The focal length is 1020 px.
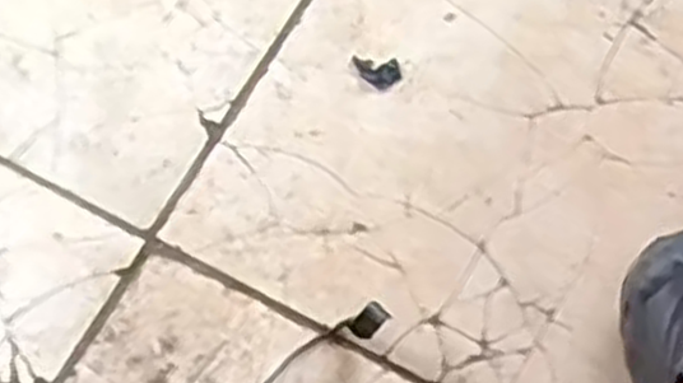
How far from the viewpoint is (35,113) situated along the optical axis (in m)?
0.746

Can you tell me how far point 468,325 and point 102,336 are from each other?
24.5cm

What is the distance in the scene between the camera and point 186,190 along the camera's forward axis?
0.722m

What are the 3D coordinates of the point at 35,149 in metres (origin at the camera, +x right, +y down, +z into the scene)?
(-0.218, -0.030, 0.734)

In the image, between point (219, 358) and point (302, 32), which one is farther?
point (302, 32)

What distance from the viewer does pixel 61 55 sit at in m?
0.767

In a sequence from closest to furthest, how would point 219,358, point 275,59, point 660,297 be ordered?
point 660,297, point 219,358, point 275,59

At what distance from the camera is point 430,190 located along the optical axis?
70.7cm

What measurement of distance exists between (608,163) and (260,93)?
254 mm

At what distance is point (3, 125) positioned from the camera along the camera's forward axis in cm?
74.5

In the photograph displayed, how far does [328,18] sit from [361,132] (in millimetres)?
100

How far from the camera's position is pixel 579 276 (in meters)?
0.673

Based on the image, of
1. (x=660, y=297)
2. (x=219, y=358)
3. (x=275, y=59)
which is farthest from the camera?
(x=275, y=59)

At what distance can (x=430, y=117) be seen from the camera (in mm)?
726

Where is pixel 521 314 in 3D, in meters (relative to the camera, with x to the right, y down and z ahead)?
(0.119, 0.082, 0.670)

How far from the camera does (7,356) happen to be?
69.1 centimetres

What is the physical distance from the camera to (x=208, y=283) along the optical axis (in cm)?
70.0

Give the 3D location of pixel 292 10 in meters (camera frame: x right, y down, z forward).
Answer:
(-0.037, -0.136, 0.767)

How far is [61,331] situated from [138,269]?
6.4 centimetres

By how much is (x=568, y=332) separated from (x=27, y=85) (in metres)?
0.426

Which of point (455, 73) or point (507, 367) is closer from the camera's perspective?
point (507, 367)

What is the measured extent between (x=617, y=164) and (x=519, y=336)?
0.459 feet

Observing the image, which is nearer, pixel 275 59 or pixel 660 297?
pixel 660 297
